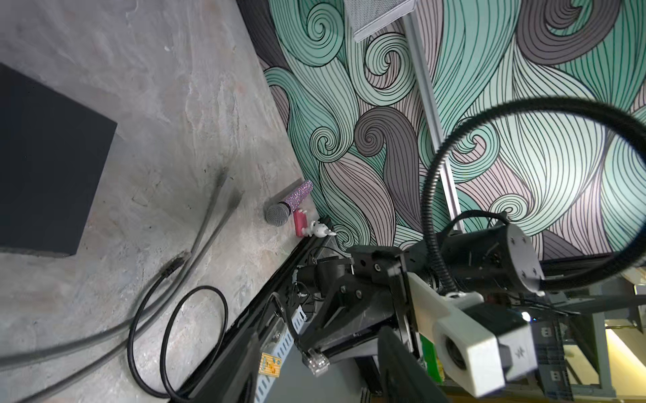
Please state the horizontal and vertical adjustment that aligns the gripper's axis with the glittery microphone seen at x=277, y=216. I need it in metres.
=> Left: 0.09 metres, down: 0.16 metres
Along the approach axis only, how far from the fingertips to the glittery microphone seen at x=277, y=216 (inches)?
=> 16 inches
